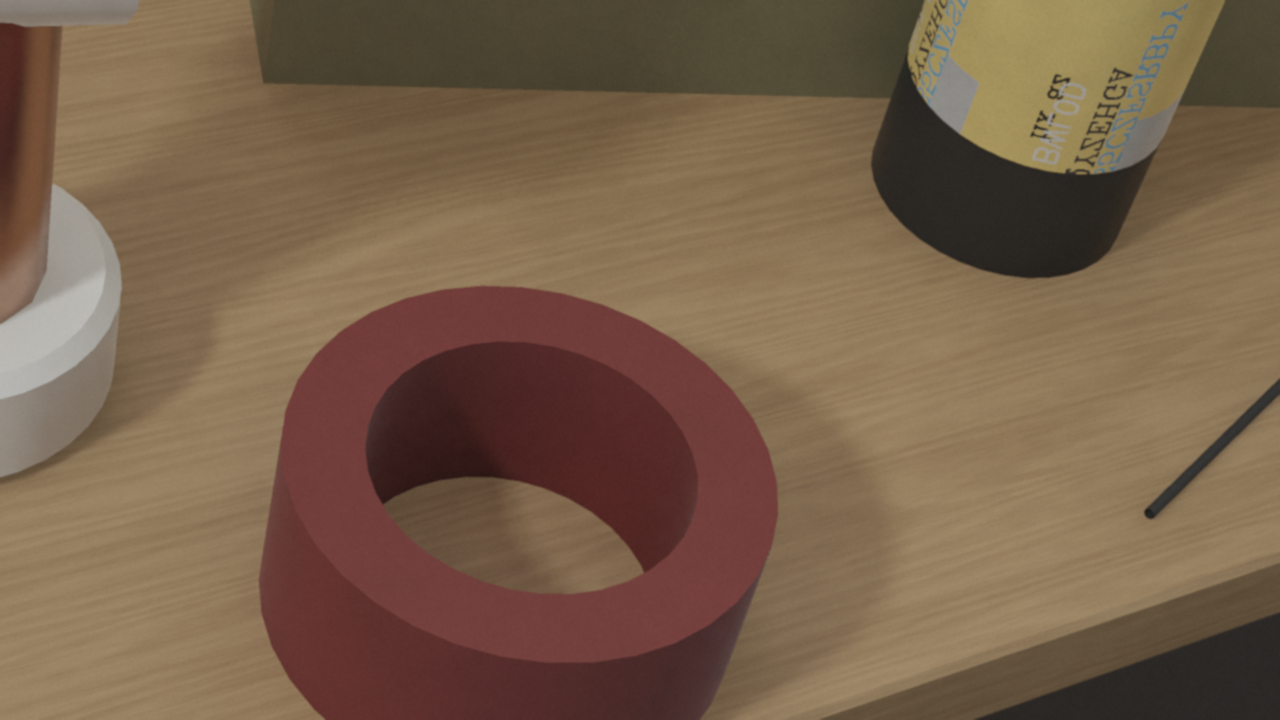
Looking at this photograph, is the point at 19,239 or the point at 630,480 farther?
the point at 630,480

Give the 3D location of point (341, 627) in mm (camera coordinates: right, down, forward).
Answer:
(-64, 58, 567)

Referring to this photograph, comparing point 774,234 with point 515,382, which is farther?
point 774,234

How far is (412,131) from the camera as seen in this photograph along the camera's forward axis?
73.6cm

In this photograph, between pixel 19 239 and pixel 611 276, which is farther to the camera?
pixel 611 276

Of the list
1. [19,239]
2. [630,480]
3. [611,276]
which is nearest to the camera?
[19,239]

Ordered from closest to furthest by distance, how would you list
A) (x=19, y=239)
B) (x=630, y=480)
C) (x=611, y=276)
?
(x=19, y=239) → (x=630, y=480) → (x=611, y=276)

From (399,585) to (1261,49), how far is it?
0.377 m

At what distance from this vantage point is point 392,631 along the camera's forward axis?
0.556m

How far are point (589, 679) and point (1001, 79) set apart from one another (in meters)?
0.230

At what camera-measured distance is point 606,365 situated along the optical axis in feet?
2.027

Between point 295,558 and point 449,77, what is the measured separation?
0.216 m

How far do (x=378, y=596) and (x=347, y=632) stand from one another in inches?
0.64

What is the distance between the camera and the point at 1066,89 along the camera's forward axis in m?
0.698

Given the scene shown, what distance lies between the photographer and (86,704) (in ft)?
1.899

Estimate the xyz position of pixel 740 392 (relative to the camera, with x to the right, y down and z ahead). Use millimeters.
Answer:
(26, 9, 690)

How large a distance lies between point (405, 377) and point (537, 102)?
6.78 inches

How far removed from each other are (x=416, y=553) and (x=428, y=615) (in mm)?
17

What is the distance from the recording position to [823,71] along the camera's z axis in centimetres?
77.8

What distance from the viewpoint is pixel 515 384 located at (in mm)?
628

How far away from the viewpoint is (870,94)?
0.789m

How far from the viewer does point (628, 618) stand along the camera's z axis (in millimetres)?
565

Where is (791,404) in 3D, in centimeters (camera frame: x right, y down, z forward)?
(4.0, 1.2, 69.1)
